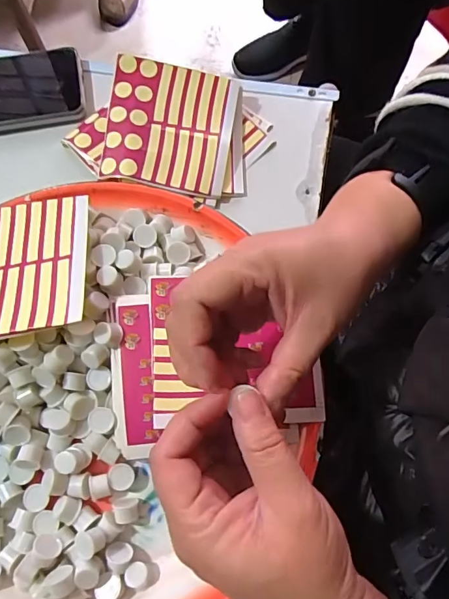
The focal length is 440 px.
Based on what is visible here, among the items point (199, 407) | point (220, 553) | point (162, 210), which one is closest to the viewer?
point (220, 553)

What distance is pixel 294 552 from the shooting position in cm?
17.2

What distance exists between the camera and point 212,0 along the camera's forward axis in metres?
1.087

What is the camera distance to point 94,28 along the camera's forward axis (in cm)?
108.7

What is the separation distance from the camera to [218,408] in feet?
0.653

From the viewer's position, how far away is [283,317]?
211 millimetres

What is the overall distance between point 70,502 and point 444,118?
329 mm

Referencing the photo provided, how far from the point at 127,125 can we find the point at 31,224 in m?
0.115

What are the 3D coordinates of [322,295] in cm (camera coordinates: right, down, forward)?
(4.5, -0.1, 20.4)

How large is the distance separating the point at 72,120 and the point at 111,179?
3.71 inches

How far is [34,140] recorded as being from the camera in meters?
0.405

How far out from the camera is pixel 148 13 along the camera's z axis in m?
1.074

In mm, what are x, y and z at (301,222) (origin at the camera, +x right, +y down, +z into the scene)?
(64, -62, 368)

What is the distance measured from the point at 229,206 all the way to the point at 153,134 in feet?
0.275

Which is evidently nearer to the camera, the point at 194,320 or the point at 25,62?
the point at 194,320

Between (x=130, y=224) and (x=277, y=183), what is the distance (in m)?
0.132

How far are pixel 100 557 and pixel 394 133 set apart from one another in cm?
32.0

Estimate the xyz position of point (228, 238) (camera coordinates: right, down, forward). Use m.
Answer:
(0.003, -0.045, 0.332)

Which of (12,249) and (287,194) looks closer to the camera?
(12,249)

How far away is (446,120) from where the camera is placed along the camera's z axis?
257 mm

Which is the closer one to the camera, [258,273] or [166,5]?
[258,273]

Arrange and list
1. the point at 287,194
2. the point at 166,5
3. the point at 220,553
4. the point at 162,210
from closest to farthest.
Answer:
1. the point at 220,553
2. the point at 162,210
3. the point at 287,194
4. the point at 166,5

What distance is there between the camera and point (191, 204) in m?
0.336
